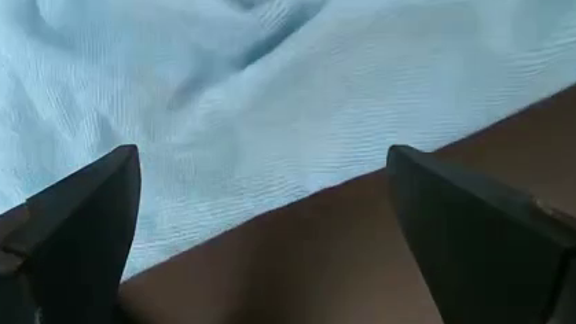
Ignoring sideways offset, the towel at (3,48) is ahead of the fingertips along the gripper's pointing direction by 0.093 meters.
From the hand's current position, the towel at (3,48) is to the left.
